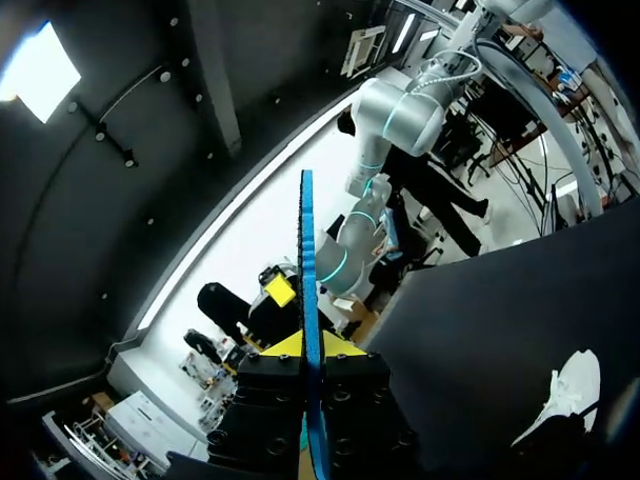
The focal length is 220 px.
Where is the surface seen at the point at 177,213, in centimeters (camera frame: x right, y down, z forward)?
(-210.0, -41.5, 278.8)

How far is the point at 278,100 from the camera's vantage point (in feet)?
10.66

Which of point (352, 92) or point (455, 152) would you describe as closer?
point (455, 152)

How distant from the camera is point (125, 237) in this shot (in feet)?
7.18

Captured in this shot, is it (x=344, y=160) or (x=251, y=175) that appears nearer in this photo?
(x=251, y=175)

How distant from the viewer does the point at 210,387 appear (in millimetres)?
2533

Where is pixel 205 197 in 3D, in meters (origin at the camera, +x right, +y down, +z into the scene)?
(-1.658, -0.635, 2.902)

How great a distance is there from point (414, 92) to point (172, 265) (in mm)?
3206

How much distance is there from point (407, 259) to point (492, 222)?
101.5cm

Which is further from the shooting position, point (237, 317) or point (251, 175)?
point (251, 175)

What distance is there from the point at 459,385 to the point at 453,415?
0.235 feet

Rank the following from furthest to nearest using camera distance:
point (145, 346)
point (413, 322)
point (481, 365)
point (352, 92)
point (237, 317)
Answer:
point (352, 92) → point (145, 346) → point (237, 317) → point (413, 322) → point (481, 365)

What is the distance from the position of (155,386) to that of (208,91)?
3.89m

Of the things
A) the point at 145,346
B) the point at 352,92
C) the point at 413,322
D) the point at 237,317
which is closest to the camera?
the point at 413,322

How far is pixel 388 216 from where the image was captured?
84.76 inches

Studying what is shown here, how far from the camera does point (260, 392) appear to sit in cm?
6.4

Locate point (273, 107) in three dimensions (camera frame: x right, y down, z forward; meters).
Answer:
(-0.798, -2.314, 3.333)

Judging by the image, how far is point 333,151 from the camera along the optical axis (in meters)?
3.72

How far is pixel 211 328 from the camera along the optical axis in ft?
9.25

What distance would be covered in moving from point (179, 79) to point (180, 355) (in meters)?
3.75

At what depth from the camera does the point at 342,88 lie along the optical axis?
3674 mm

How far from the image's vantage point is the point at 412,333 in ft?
2.17

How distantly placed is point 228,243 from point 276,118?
7.258 feet
